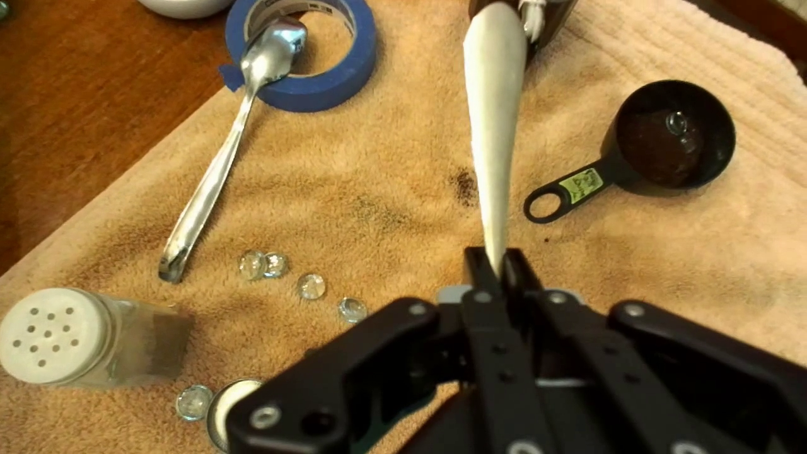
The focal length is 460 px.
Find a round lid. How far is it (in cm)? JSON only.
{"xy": [54, 323], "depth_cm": 19.6}
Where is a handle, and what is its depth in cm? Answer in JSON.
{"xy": [197, 210], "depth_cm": 30.9}
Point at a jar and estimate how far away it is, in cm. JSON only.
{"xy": [85, 339], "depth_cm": 19.6}
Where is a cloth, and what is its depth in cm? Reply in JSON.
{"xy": [348, 196], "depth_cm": 32.9}
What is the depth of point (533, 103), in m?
0.365
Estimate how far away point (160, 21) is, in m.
0.360
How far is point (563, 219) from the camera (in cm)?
34.2
